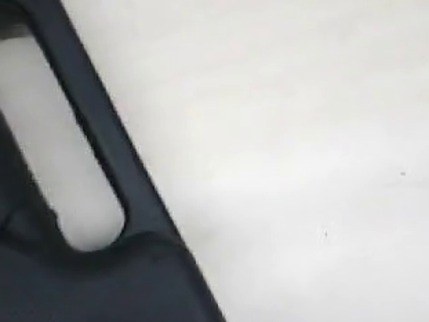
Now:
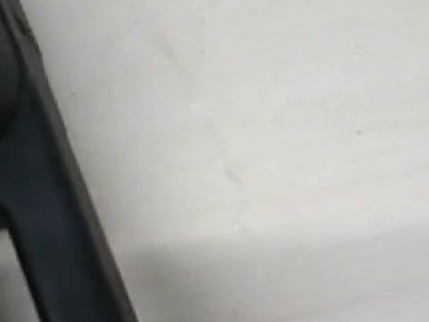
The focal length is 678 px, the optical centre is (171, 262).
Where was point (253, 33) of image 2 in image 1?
out of view
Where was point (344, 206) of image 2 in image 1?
[171, 25]
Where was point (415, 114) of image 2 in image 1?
out of view
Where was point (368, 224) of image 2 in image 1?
[185, 34]
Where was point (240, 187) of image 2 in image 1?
[115, 16]
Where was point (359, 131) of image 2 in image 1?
out of view
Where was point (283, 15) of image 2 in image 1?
out of view
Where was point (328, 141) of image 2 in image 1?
out of view
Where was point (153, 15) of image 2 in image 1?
out of view
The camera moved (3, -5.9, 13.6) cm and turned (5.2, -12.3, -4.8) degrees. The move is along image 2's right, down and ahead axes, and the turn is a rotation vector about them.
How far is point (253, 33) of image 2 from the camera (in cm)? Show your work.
Match in image 1: out of view, so can't triangulate
Depth by eye ~ 16.5 cm
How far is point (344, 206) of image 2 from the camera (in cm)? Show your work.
Match in image 1: (171, 25)
Lens distortion: small
Without the rotation = (171, 25) rotated by (-5.2, 12.3, 4.8) degrees = (334, 94)
Parallax in y = 94 - 206 = -112 px
Pixels from centre = 94 - 262 = -168 px
Depth = (focal length * move down - pixels from centre * move ahead) / parallax = (678 * (-5.9) - (-168) * 13.6) / (-112) = (-4000.2 - (-2284.8)) / (-112) = -1715.4 / (-112) = 15.3 cm
